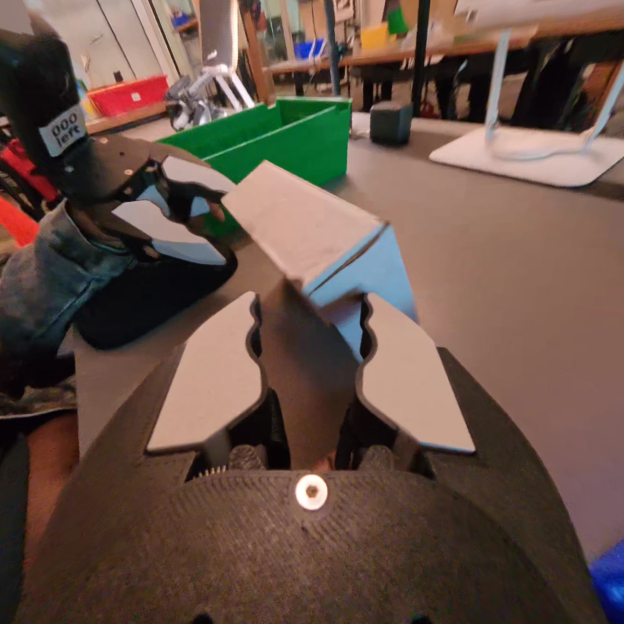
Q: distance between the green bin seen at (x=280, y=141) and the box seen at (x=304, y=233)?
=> 28.8 cm
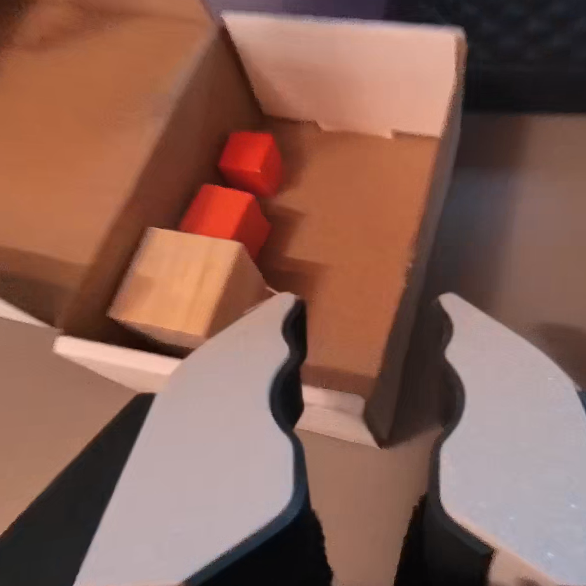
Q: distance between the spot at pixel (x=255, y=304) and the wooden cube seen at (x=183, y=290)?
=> 3.3 cm
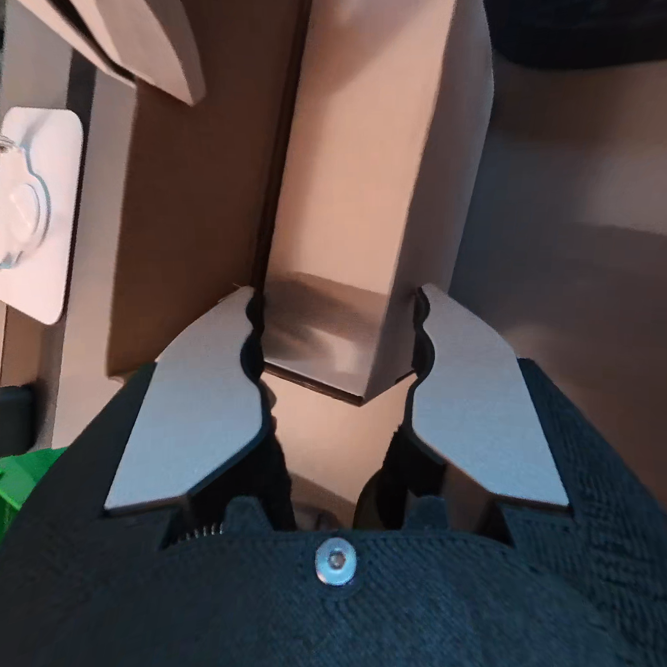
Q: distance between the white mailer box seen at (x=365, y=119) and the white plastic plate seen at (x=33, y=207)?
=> 44.0 cm
